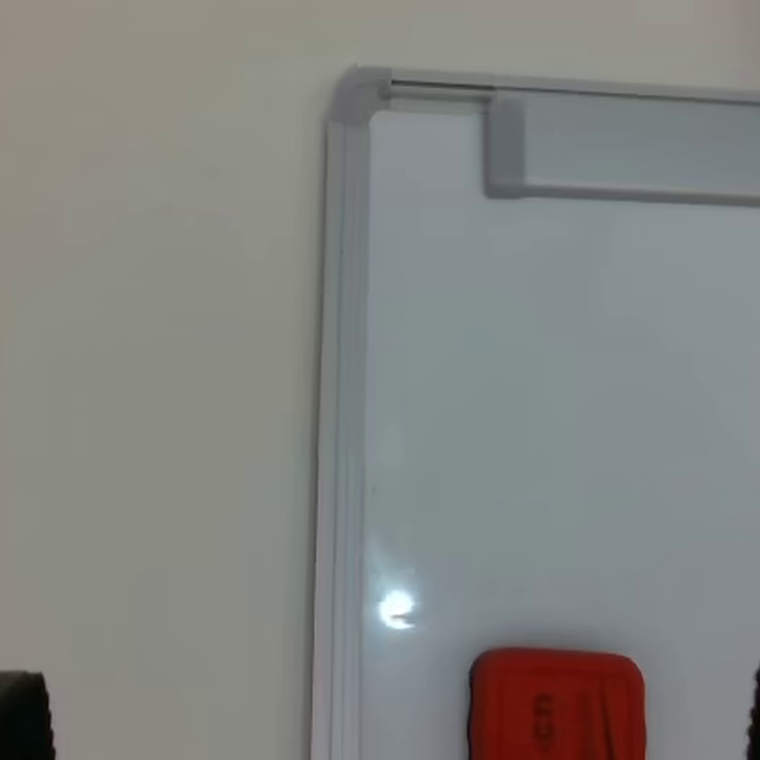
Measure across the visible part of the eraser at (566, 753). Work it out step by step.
True size: about 5.8 cm
Edges: (469, 753), (645, 753)
Apparent size = 645 - 469 = 176 px
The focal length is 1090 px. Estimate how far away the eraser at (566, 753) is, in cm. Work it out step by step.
Distance = focal length * true size / apparent size = 1090 * 5.8 / 176 = 35.9 cm
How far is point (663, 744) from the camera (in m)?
0.390
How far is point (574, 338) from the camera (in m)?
0.423
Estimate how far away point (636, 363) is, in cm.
42.4
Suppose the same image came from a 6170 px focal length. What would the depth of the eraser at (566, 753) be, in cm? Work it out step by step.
Distance = focal length * true size / apparent size = 6170 * 5.8 / 176 = 203.3 cm
